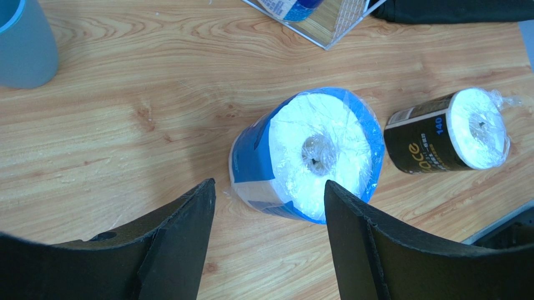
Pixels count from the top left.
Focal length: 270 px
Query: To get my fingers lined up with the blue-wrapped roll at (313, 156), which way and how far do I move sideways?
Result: Approximately 34 mm right.
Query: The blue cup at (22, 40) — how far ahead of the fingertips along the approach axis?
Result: I'd say 86 mm.
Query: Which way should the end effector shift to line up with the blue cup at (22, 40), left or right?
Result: Left, judging by the image.
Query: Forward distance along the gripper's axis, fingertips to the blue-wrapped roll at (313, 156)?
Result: The blue-wrapped roll at (313, 156): 53 mm.
